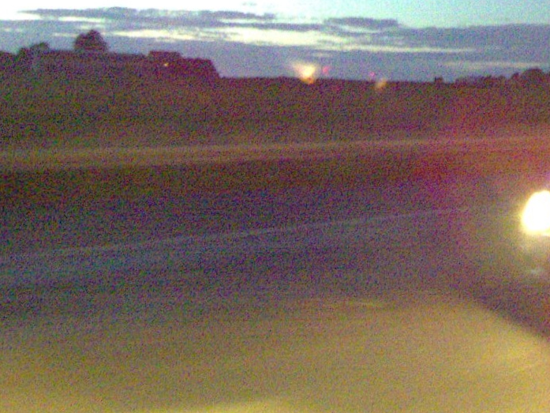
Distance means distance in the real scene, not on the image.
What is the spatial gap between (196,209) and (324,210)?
1.84 meters

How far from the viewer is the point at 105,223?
35.1 ft

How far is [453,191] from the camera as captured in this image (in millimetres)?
13785

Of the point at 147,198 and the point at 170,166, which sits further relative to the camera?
the point at 170,166

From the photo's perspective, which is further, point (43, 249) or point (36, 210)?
point (36, 210)

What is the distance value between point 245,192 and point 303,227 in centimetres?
410

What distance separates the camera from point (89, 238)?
9.43 meters

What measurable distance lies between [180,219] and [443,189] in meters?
5.33

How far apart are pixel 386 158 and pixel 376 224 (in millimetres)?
6533

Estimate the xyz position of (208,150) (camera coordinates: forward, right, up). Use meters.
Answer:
(14.32, -1.14, 0.97)

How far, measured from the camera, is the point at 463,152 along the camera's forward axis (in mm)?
17581

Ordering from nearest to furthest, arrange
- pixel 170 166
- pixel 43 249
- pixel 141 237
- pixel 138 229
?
pixel 43 249, pixel 141 237, pixel 138 229, pixel 170 166

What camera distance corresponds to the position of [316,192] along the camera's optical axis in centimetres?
1360

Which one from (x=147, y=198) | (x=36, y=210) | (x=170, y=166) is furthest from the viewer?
(x=170, y=166)

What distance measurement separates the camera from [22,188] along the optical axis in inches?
500

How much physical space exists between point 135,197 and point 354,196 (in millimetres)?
3538

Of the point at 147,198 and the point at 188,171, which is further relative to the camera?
the point at 188,171

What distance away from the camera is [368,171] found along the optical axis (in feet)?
52.4

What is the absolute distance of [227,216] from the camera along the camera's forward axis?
11045 mm

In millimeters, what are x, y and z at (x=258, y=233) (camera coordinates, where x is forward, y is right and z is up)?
(9546, -170, -294)

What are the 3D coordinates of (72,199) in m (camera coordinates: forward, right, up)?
(12.86, -3.04, 0.15)

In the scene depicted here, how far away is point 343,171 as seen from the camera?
15.6m

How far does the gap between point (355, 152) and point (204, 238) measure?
7200 millimetres
